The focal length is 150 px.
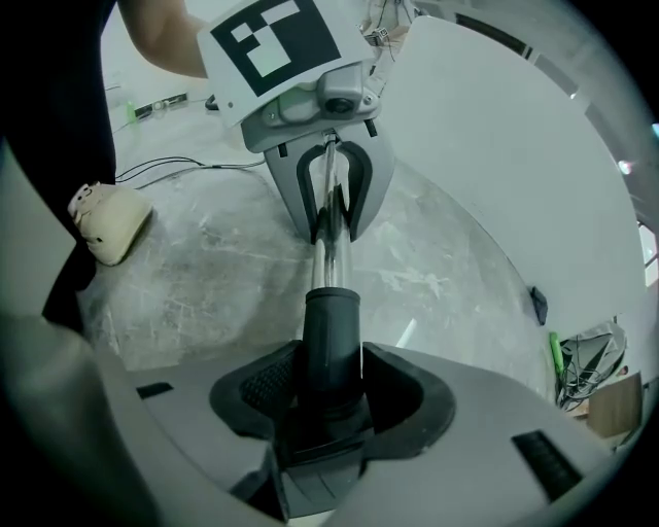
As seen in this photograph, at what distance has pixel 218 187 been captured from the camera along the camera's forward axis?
0.690 ft

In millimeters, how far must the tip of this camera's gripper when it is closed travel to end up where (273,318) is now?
59

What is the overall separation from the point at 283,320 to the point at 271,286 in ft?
0.12

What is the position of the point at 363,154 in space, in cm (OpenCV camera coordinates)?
(2.7, -9.1, 11.1)

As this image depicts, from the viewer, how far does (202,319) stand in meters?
0.12

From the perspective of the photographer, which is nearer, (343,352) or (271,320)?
(343,352)

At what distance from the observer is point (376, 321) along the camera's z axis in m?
0.17

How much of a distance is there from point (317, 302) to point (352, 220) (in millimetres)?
89

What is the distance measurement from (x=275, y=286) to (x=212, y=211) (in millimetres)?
152

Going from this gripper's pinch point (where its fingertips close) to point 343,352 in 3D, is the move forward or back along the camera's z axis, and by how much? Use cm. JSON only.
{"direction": "back", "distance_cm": 1.8}

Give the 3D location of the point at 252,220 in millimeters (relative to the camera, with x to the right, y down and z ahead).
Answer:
(-106, -60, 194)

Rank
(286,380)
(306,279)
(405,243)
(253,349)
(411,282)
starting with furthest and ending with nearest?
(405,243), (411,282), (306,279), (253,349), (286,380)

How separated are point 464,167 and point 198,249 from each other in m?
0.72

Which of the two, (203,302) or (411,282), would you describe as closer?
(203,302)

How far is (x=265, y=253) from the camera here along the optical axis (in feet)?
0.57

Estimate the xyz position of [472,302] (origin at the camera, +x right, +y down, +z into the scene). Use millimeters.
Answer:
(257, 68, 224)

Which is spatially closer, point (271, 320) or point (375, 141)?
point (375, 141)

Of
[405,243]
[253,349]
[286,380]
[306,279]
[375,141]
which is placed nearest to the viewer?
[286,380]

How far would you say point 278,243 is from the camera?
18.6 cm

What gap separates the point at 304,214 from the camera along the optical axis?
140mm

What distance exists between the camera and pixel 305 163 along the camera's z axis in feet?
0.39

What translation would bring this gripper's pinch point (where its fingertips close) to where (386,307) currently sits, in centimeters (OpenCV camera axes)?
(7.3, -0.2, 7.2)

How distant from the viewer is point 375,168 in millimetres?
117

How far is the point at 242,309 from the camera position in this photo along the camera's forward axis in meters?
0.14

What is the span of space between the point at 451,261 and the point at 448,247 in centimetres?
4.0

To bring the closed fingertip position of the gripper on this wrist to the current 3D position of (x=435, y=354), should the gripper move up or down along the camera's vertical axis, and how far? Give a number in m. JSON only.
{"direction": "down", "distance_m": 0.060}

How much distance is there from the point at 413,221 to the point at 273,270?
0.28 m
